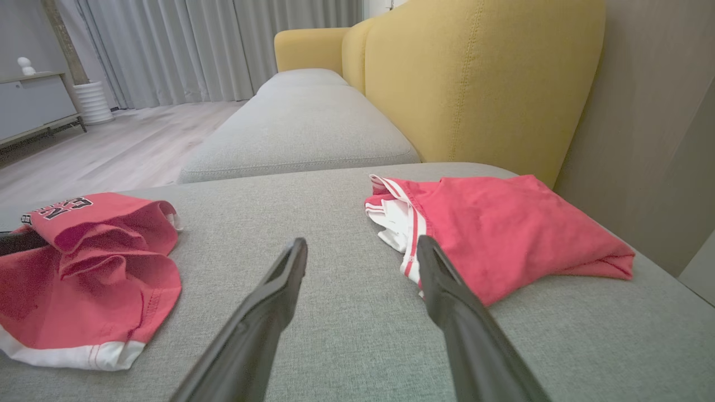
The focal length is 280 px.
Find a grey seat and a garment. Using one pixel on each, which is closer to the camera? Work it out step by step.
Grey seat: pixel (611, 336), depth ~ 18.8 cm
Garment: pixel (515, 236), depth ~ 23.7 cm
Comparison: 18.8 < 23.7
Answer: grey seat
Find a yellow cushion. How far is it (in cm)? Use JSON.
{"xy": [480, 65], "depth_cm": 49.6}
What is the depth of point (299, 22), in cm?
306.0
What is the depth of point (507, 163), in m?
0.60
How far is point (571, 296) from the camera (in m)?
0.22
